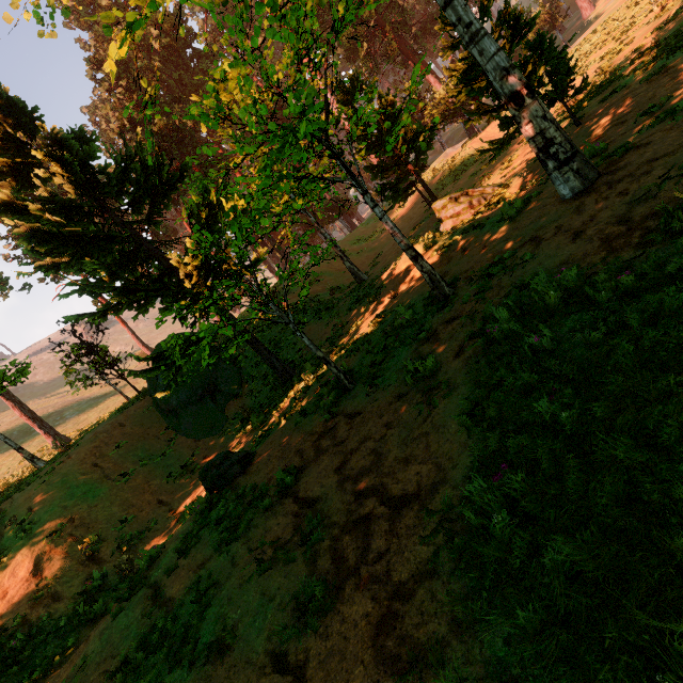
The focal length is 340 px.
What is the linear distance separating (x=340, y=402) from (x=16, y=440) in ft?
144

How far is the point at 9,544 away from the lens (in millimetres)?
10984

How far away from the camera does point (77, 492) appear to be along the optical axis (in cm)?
1216

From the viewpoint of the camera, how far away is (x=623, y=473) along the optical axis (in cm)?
279

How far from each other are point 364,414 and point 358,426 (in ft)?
1.02

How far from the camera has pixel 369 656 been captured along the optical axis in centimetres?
314

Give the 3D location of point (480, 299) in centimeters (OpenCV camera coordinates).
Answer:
(288, -87, 707)

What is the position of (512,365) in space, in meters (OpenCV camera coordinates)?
(2.42, 0.34, 4.82)

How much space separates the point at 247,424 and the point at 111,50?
39.1ft

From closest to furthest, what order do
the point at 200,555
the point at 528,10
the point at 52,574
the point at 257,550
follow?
the point at 257,550 → the point at 200,555 → the point at 52,574 → the point at 528,10

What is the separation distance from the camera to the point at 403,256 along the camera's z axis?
44.8ft

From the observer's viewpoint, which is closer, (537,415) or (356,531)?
(537,415)

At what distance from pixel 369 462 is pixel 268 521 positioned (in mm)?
2230

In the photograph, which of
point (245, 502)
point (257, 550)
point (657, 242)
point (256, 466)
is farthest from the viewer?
point (256, 466)

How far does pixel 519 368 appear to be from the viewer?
4594mm

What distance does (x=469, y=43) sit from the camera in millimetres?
6953

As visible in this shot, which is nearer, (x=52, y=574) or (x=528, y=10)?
(x=52, y=574)

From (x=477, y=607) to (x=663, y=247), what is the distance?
4.85m

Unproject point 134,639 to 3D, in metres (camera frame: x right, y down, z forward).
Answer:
(-3.26, 4.71, 5.39)

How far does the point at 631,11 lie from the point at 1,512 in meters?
43.3

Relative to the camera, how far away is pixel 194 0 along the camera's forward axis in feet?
23.5

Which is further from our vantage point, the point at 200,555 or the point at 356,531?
the point at 200,555

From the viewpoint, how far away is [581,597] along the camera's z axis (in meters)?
2.36
